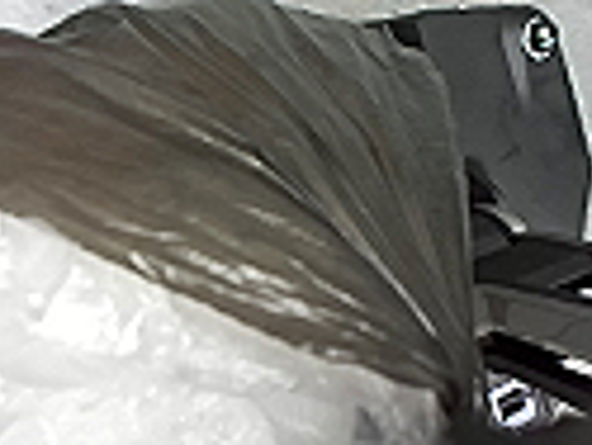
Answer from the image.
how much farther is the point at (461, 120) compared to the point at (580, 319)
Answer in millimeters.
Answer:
303
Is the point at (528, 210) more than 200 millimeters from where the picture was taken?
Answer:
yes
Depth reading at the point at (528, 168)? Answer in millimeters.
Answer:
546
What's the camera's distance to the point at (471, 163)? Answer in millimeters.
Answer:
523
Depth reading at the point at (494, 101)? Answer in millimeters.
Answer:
534
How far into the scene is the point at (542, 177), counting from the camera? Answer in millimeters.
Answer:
552
